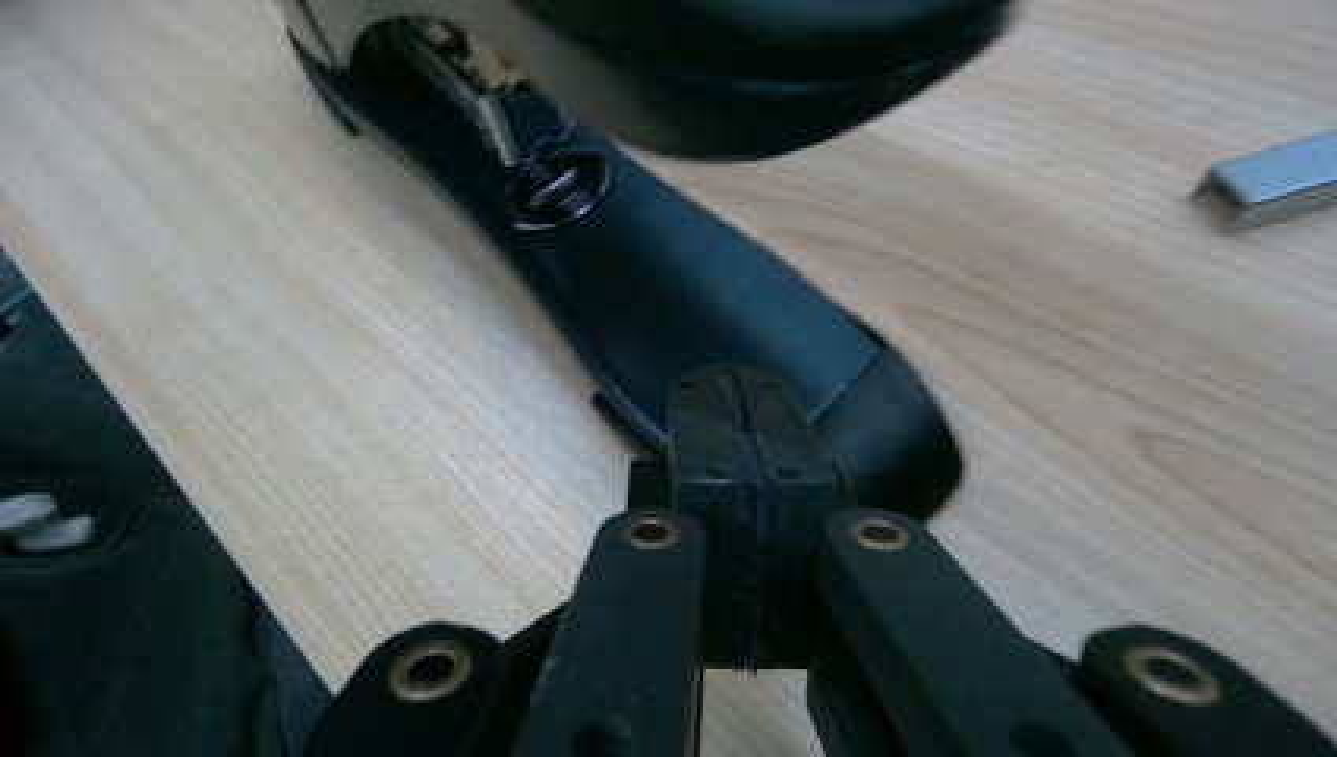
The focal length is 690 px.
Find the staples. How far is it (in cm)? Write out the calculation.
Pixel: (1272, 178)
Edges: (1261, 153), (1281, 220)
Size in the image = sqrt((1281 - 1261)^2 + (220 - 153)^2) = 70 px
Physical size: about 1.5 cm
Distance from the camera = focal length * physical size / size in the image = 690 * 1.5 / 70 = 14.8 cm
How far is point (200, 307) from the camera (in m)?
0.185
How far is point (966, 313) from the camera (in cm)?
15.0
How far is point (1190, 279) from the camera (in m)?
0.147
